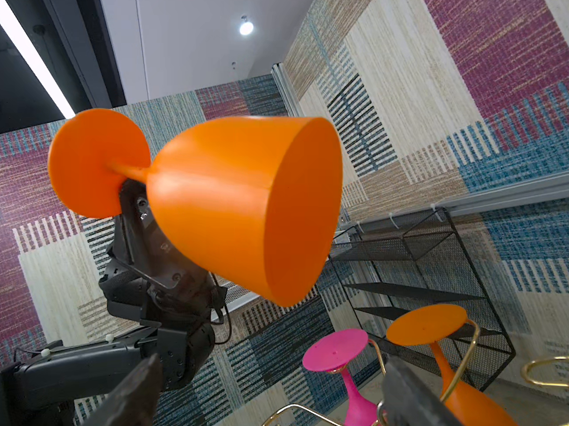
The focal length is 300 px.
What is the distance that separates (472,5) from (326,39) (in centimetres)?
35.8

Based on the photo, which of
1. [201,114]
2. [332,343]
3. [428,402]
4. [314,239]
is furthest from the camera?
[201,114]

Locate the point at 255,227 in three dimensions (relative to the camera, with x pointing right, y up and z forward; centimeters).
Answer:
(-1.2, -0.5, 11.6)

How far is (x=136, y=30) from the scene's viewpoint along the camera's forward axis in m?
2.054

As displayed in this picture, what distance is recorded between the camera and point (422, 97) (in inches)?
23.63

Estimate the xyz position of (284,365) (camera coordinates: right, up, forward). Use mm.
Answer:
(-4, -405, 858)

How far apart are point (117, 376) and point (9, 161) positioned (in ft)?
2.126

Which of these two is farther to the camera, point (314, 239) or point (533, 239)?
point (533, 239)

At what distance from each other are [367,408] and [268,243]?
296mm

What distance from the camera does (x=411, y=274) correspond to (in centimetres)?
82.3

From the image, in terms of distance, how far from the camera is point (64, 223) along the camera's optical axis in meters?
0.707

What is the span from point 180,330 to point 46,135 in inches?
27.10

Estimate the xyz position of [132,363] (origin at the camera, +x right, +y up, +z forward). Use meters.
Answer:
(-0.177, -0.163, 0.340)

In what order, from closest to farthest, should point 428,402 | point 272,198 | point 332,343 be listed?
point 428,402
point 272,198
point 332,343

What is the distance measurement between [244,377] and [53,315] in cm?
49.1

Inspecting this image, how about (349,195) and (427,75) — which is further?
(349,195)

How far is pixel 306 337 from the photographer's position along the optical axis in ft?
2.940

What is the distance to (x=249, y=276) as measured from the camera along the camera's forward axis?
0.128 metres

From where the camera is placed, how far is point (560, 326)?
0.555 metres

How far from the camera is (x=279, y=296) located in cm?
13.5

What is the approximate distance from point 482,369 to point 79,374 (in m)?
0.690

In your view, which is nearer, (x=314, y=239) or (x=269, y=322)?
(x=314, y=239)

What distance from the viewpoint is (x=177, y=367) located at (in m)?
0.331
